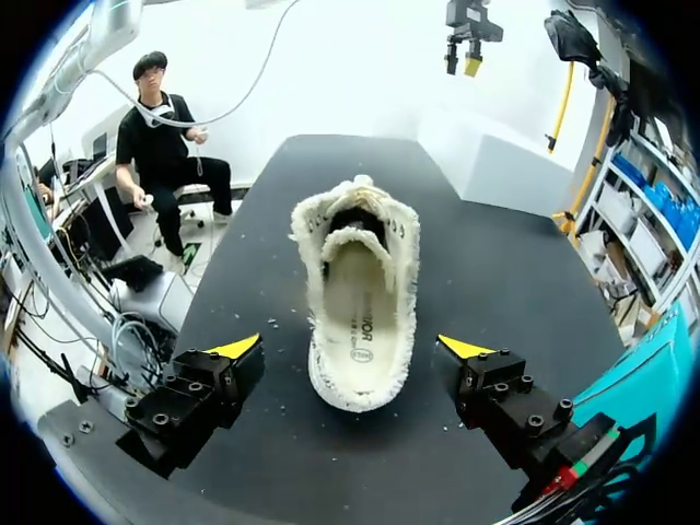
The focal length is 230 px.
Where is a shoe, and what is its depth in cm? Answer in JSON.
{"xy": [356, 264], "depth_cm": 21.8}
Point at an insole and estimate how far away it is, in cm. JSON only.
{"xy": [356, 322], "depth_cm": 18.5}
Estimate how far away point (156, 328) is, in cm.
69.9
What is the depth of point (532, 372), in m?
0.167
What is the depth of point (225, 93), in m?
1.072
